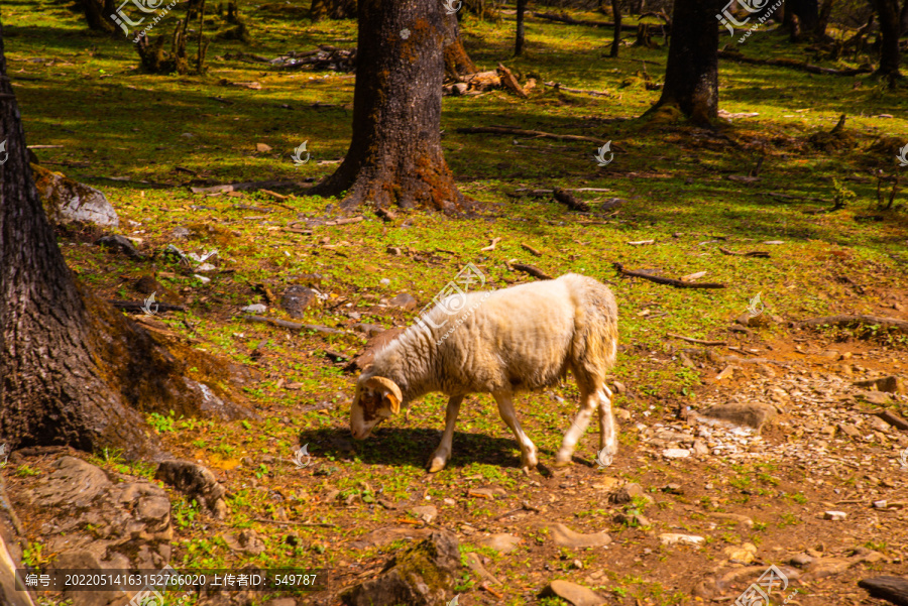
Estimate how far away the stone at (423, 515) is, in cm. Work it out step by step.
Endpoints: (410, 512), (437, 512)
Real size ~ 19.7 cm
Apparent size = 437 - 410 = 27 px
Focal length ~ 680 px
Depth = focal length * real size / apparent size = 680 * 19.7 / 27 = 496.1 cm
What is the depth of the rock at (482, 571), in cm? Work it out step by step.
Endpoints: (468, 552), (496, 583)
Real size ~ 26.2 cm
Apparent size = sqrt((496 - 468)**2 + (583 - 552)**2) = 42 px
Depth = focal length * real size / apparent size = 680 * 26.2 / 42 = 424.2 cm
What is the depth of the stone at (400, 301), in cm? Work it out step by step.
Endpoints: (388, 299), (416, 304)
Real size ~ 34.0 cm
Apparent size = sqrt((416 - 388)**2 + (304 - 299)**2) = 28 px
Depth = focal length * real size / apparent size = 680 * 34.0 / 28 = 825.7 cm
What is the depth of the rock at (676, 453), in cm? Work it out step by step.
Endpoints: (662, 453), (690, 453)
Real size ~ 24.5 cm
Apparent size = 690 - 662 = 28 px
Depth = focal length * real size / apparent size = 680 * 24.5 / 28 = 595.0 cm
